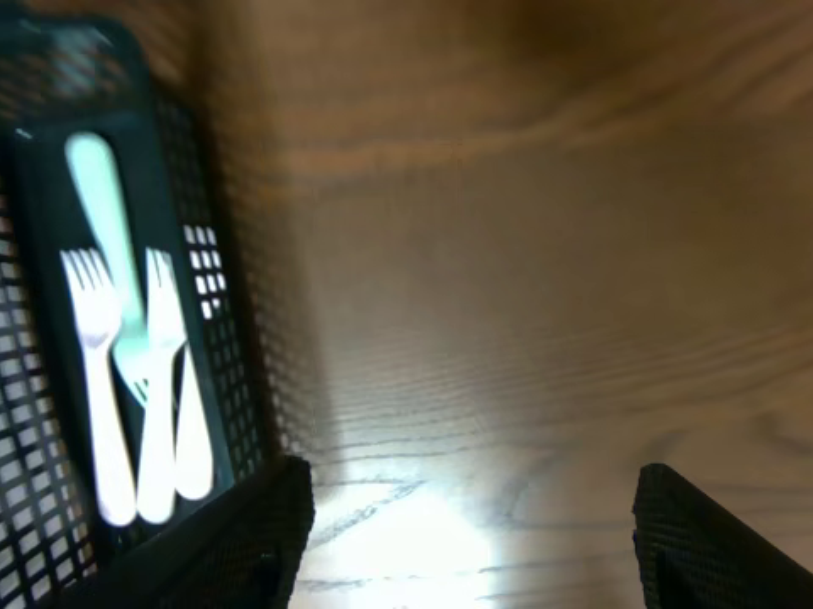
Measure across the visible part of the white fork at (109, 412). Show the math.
Actual span ~ 15.7 cm
Edges: (86, 251), (126, 524)
Apparent span = sqrt((126 - 86)**2 + (524 - 251)**2) = 276 px
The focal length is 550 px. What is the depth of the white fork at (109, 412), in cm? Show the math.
Distance = focal length * actual span / apparent span = 550 * 15.7 / 276 = 31.3 cm
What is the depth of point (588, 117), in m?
0.314
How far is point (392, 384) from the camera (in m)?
0.325
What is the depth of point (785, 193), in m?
0.323
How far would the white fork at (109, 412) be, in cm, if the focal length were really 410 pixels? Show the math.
Distance = focal length * actual span / apparent span = 410 * 15.7 / 276 = 23.3 cm
